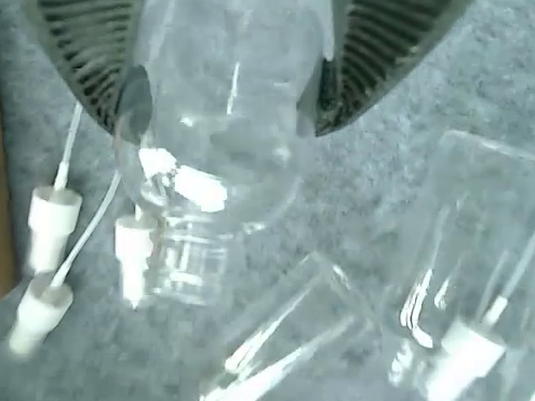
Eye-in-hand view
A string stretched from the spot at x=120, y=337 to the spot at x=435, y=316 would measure 16 cm.
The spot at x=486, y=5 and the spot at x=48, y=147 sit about 21 cm from each other.
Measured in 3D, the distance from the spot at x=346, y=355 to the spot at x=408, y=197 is 9 cm.
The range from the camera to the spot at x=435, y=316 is 24 cm.
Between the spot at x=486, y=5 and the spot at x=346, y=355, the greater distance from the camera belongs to the spot at x=346, y=355.
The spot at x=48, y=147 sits 24 cm from the camera.
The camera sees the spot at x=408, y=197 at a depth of 23 cm.
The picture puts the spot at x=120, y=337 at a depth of 26 cm.
